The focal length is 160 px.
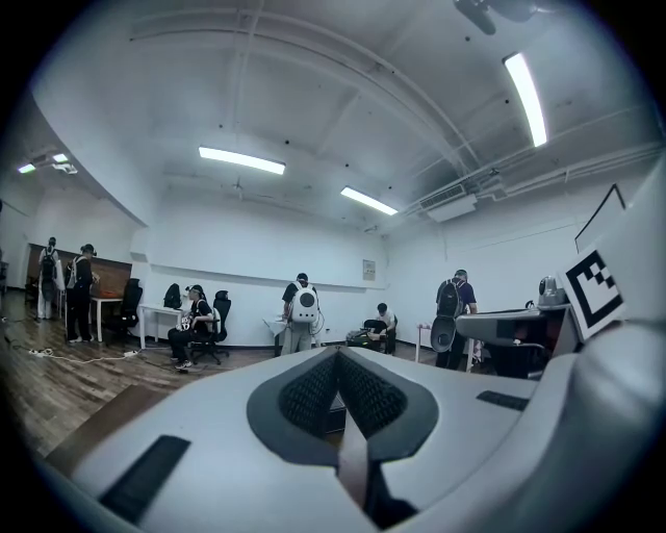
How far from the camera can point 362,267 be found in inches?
178.81

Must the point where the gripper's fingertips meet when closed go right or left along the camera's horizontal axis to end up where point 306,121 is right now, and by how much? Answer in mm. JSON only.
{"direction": "left", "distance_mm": 462}

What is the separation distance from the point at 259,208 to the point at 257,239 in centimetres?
78.7

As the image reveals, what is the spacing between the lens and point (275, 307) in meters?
3.37

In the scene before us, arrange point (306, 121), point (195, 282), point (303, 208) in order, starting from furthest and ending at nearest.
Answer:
point (303, 208) → point (195, 282) → point (306, 121)

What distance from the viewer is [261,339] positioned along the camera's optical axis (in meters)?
3.10

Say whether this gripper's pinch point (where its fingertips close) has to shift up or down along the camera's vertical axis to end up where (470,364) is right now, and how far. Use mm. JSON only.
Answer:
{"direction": "down", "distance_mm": 1518}

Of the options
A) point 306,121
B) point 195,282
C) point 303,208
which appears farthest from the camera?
point 303,208

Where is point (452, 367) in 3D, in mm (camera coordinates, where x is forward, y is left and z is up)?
(1832, -1764, -1538)

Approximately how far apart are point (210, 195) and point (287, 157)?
6.778ft

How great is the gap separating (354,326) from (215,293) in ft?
11.50

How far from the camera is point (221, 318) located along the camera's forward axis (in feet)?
7.81

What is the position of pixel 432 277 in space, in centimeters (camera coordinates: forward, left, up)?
(358.4, -240.6, -25.7)

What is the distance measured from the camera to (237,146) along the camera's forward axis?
2.13m

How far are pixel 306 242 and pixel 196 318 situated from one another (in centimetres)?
281.2

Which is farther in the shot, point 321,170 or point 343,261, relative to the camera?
point 343,261

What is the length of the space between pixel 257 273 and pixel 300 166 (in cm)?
241.1

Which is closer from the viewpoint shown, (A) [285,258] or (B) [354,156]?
(B) [354,156]

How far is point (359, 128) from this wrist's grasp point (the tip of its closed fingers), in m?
2.94

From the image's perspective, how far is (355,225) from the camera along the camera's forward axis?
4534 millimetres

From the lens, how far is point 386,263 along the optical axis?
4.99 metres

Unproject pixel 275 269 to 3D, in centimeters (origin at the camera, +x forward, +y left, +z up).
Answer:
(344.6, 138.4, -4.4)

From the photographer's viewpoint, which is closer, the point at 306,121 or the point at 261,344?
the point at 306,121

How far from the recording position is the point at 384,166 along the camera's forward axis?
2685 millimetres

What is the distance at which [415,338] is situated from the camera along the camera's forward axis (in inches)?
144.85

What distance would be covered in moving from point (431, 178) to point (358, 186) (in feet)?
5.29

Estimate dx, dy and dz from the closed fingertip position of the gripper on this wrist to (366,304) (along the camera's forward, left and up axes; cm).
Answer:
(435.9, -88.5, -103.6)
